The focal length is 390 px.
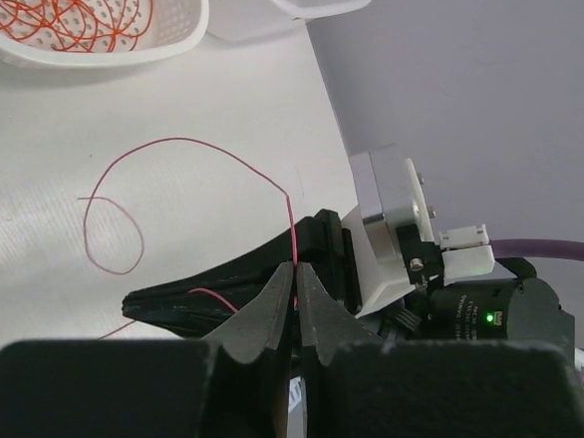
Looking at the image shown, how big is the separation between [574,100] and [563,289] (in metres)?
0.296

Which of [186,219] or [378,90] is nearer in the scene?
[186,219]

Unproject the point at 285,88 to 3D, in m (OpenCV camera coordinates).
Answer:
(-0.010, -0.207, 0.625)

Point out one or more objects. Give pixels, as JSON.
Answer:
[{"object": "thin red wire", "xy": [184, 139]}]

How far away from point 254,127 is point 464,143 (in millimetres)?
347

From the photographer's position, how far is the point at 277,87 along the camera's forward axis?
0.613m

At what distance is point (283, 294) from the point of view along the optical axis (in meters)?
0.114

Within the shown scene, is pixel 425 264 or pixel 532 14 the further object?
pixel 532 14

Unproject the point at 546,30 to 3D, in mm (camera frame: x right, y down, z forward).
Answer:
(342, -253, 517)

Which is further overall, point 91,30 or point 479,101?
point 479,101

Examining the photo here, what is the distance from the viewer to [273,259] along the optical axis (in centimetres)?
21.8

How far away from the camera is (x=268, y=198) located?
580mm

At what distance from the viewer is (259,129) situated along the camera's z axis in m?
0.579

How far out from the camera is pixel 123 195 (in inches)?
17.14

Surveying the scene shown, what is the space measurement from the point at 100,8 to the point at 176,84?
4.31 inches

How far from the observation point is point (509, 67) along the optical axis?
0.560 m

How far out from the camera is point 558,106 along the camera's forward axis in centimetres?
53.9

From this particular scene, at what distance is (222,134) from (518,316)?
1.421ft
